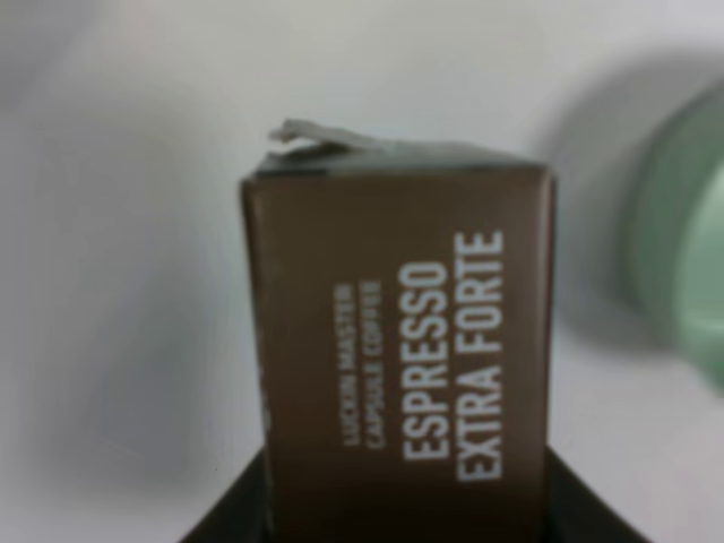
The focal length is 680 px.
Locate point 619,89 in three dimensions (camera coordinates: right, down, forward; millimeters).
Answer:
(85, -62, 233)

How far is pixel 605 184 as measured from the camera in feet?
0.79

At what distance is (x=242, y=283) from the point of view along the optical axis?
0.23m

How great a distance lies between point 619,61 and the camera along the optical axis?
23.0cm

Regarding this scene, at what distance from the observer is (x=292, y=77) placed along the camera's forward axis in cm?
21.9

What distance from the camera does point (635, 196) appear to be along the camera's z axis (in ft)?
0.80

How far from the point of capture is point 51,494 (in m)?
0.24

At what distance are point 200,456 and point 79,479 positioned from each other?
42 mm

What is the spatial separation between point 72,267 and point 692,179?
7.99 inches

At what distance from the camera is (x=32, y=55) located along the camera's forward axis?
206 mm

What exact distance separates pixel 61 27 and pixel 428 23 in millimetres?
111

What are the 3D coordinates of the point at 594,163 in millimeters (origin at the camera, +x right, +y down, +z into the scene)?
(78, -39, 238)

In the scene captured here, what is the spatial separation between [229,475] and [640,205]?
176 mm

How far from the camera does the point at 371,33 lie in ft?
0.72

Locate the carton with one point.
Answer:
(397, 338)
